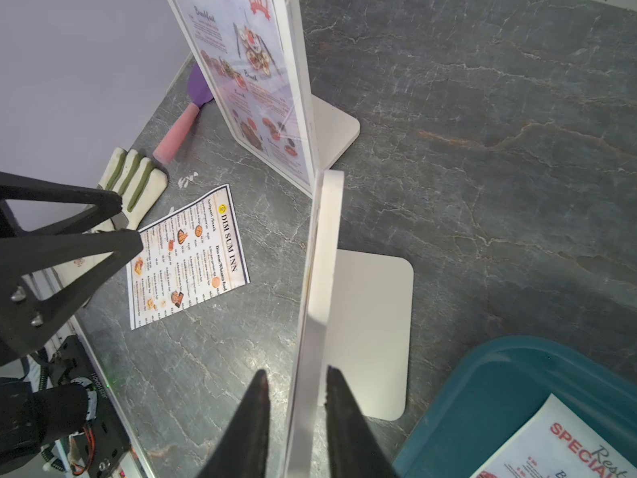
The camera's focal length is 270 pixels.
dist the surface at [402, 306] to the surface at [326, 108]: 24.2 centimeters
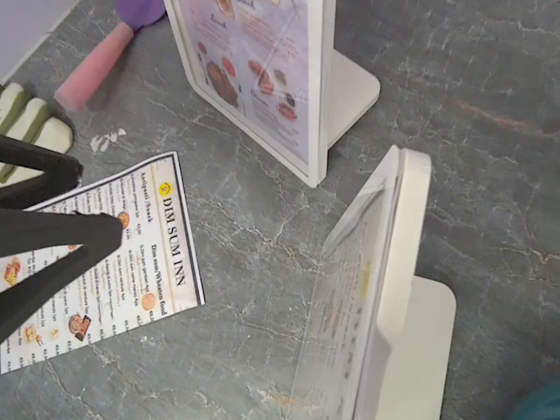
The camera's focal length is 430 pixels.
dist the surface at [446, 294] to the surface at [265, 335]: 14.3 centimeters
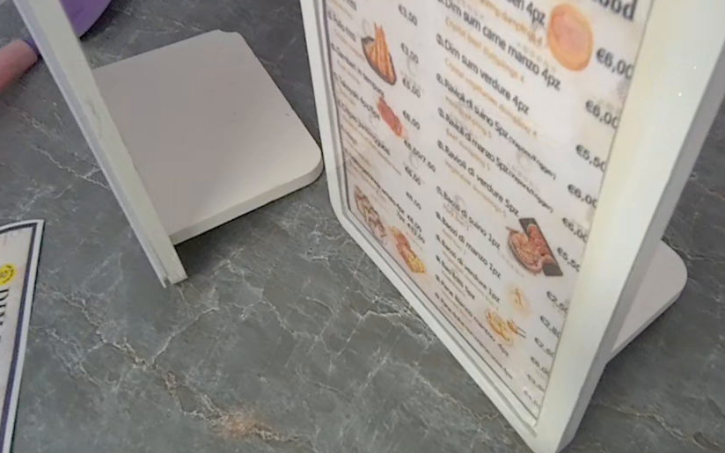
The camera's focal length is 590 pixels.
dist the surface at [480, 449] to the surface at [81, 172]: 29.9 centimeters
